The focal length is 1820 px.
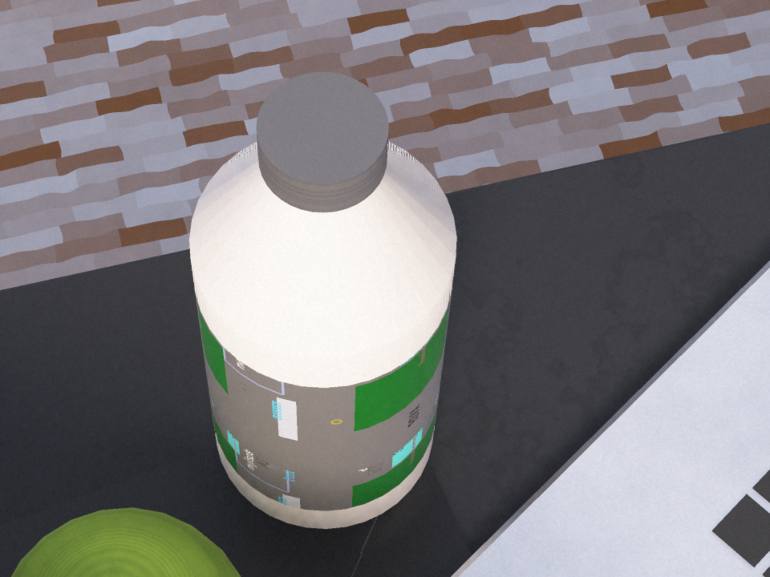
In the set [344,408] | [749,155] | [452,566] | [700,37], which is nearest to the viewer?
[344,408]

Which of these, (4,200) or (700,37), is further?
(700,37)

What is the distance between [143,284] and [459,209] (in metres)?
0.106

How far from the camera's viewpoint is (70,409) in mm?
563

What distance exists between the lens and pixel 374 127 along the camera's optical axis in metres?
0.413

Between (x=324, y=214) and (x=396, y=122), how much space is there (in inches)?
37.87

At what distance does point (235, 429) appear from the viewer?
50.6cm

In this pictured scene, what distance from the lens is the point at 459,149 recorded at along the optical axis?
136.7cm

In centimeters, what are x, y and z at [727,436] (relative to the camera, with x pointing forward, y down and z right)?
(55.0, 4.5, 10.3)

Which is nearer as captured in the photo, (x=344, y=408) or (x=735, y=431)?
(x=344, y=408)

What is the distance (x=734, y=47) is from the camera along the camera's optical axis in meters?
1.418

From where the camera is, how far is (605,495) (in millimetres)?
540

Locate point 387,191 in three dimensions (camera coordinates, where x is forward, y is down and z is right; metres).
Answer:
(0.431, -0.023, 0.000)

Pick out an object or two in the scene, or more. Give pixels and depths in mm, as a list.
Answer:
- bottle (323, 306): 435 mm

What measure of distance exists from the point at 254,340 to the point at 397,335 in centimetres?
3.5

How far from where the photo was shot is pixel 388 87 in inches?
54.79

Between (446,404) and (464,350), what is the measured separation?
2.0cm

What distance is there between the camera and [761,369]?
0.561m
